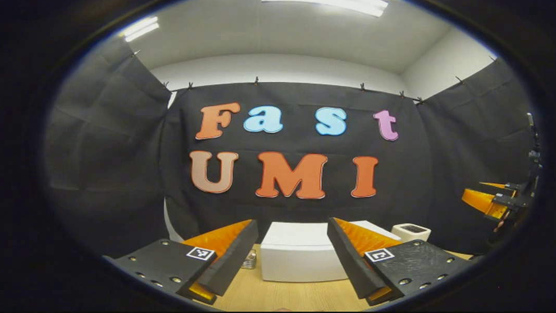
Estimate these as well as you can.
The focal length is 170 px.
Estimate the distance that separates the surface at (x=351, y=141) and the surface at (x=343, y=185). I need it in millimetres. Reply in plain English.
It comes to 281 mm.
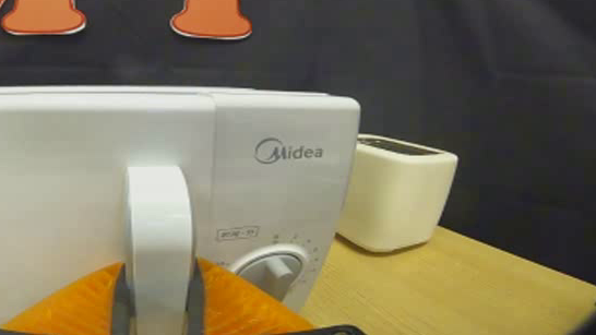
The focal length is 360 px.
Estimate the distance that separates the surface at (x=252, y=315) and the surface at (x=409, y=324). I need it in millimetres. Reply in plain English.
It comes to 239 mm.
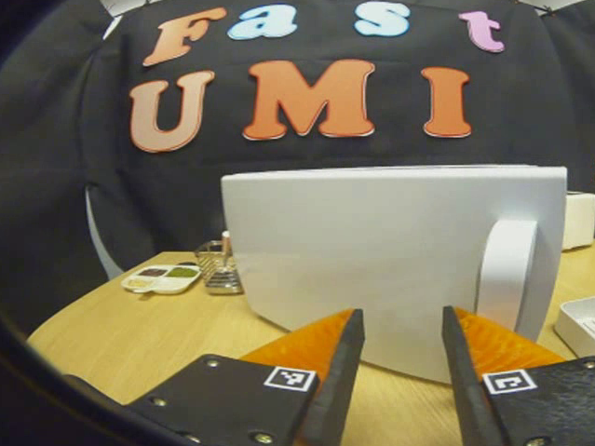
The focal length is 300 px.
Estimate the distance that separates the surface at (x=566, y=301) and the surface at (x=192, y=118). I need it in millimetres. Reply in plain English.
It comes to 1043 mm.
